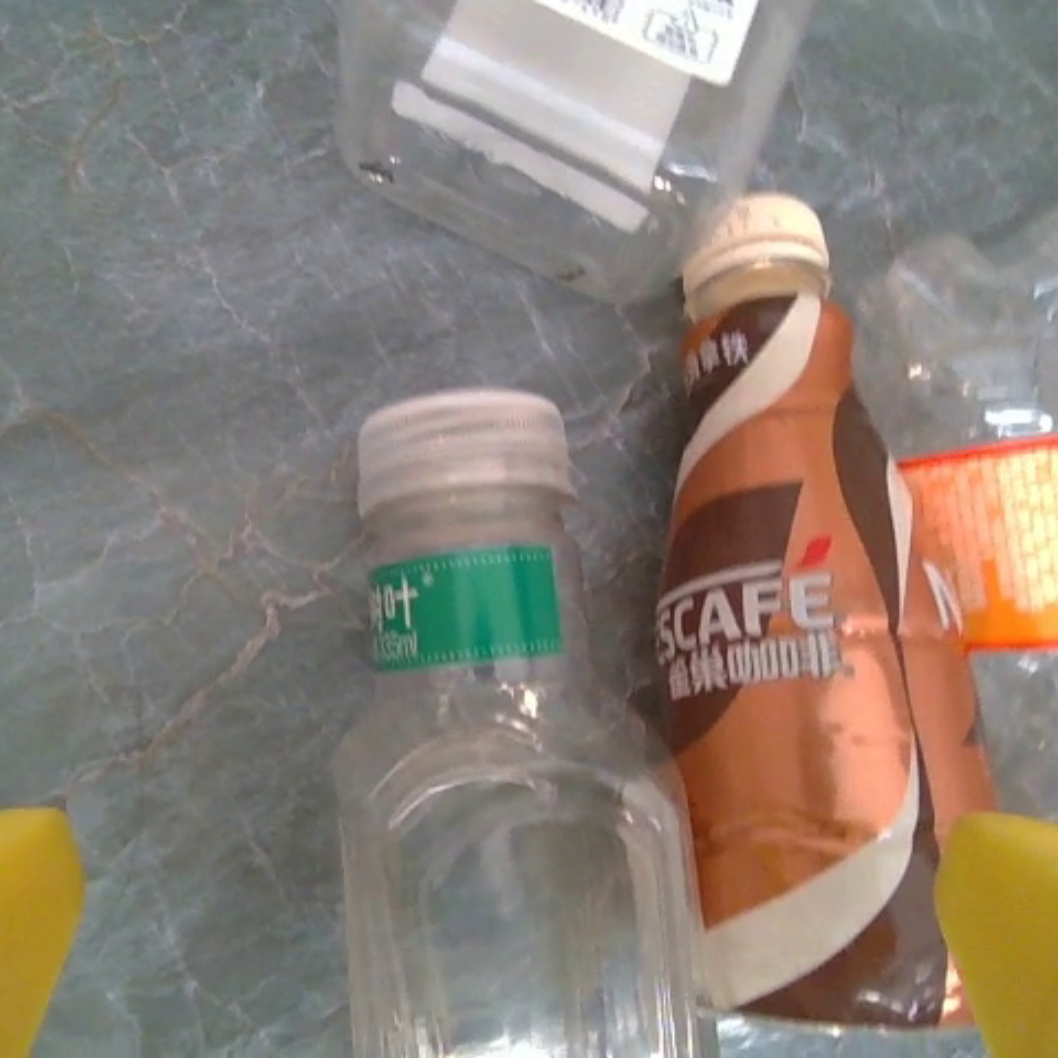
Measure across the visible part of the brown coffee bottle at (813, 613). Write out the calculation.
Real size ~ 5.4 cm
Edges: (657, 634), (956, 595)
Size in pixels = sqrt((956 - 657)**2 + (634 - 595)**2) = 302 px
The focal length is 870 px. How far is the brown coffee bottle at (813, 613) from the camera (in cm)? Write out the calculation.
Depth = focal length * real size / size in pixels = 870 * 5.4 / 302 = 15.6 cm
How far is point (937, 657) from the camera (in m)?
0.15
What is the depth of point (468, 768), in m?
0.14
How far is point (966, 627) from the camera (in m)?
0.18
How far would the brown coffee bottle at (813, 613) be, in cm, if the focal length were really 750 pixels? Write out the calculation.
Depth = focal length * real size / size in pixels = 750 * 5.4 / 302 = 13.4 cm
